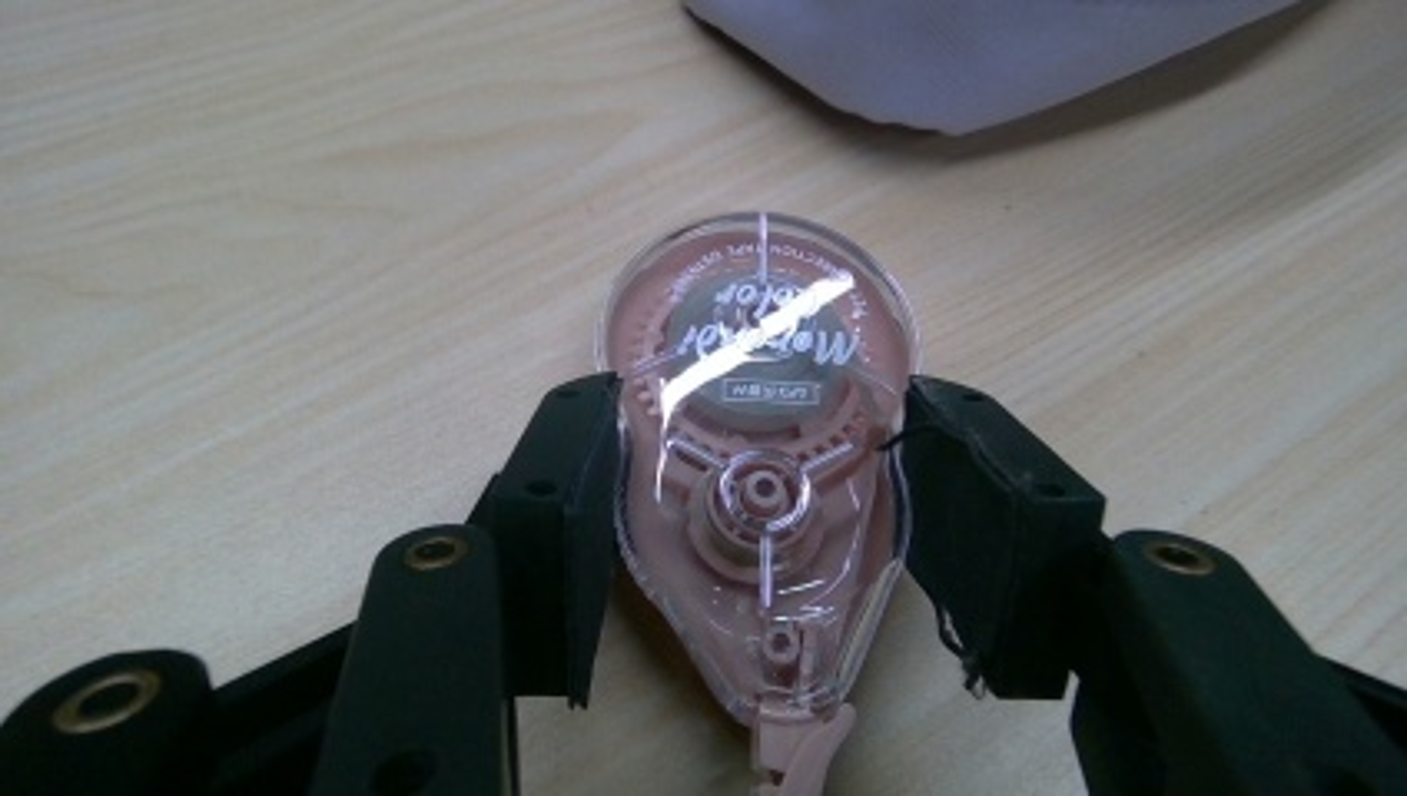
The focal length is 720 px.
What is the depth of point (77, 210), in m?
0.144
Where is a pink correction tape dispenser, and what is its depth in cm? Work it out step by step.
Location: (754, 339)
Edge pixels: (622, 504), (900, 504)
Size in pixels = 900 - 622 = 278 px
True size ≈ 3.6 cm
Distance = focal length · true size / size in pixels = 720 · 3.6 / 278 = 9.3 cm
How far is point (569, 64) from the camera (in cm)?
17.5
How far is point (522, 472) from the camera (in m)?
0.075
